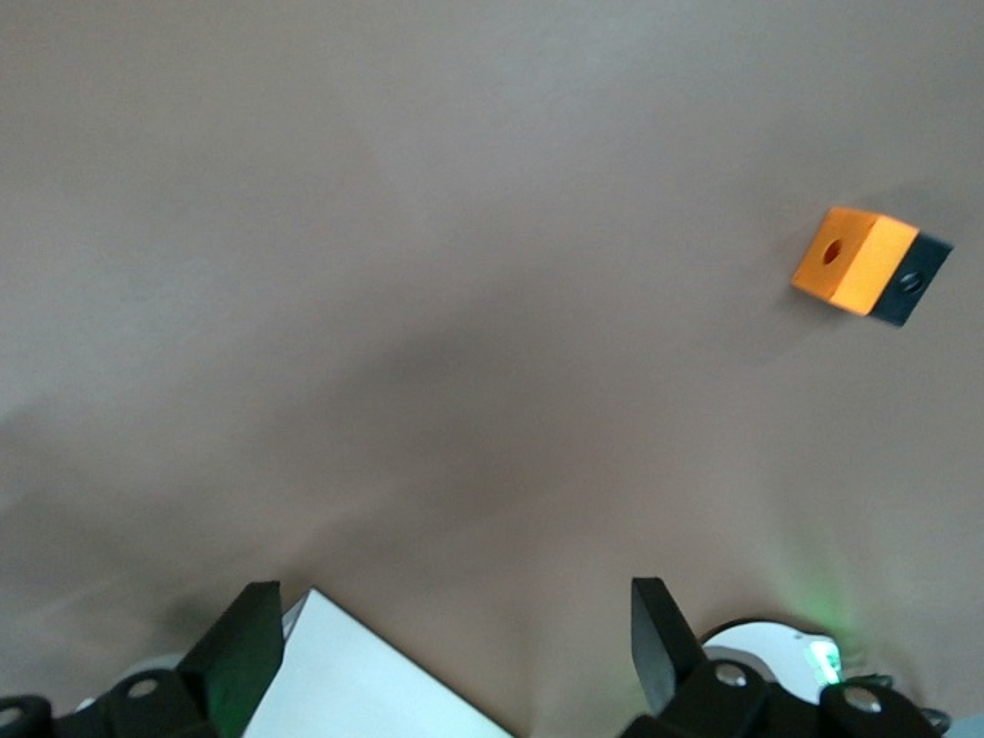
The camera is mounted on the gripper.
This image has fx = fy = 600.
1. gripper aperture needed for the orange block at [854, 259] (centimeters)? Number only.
9.4
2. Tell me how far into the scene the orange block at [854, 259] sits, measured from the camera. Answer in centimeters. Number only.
45.4
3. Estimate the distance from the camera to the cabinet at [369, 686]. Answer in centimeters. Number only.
61.5
